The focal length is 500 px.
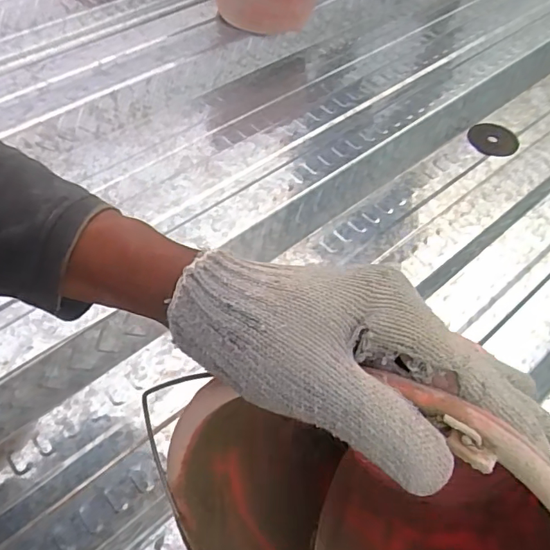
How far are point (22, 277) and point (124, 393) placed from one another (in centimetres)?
28.3

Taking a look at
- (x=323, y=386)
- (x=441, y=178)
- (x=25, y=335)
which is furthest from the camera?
(x=441, y=178)

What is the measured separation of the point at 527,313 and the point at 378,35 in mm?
630

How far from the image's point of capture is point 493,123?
0.788m

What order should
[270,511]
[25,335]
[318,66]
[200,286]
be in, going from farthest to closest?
1. [318,66]
2. [25,335]
3. [270,511]
4. [200,286]

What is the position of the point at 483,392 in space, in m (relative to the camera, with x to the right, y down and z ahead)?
(0.086, 0.049, 0.208)

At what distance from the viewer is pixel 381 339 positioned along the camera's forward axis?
0.713ft

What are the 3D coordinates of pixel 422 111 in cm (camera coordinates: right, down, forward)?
(21.5, -23.8, 72.9)

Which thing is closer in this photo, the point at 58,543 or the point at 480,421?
the point at 480,421

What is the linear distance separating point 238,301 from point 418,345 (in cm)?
8.0

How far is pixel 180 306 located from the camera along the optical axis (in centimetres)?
23.1

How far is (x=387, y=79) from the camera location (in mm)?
772

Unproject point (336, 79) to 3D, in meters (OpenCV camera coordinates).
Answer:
(0.102, -0.324, 0.830)

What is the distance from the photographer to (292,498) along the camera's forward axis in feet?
1.297

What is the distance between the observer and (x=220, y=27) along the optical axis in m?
0.842

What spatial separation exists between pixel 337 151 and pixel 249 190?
139 millimetres

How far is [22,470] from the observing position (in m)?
0.475

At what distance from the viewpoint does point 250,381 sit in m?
0.212

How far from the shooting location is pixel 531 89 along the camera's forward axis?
84.5 cm

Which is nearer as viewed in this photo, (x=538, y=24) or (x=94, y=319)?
(x=94, y=319)

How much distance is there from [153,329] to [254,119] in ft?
1.248

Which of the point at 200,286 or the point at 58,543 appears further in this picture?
the point at 58,543

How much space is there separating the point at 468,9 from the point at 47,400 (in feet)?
3.347
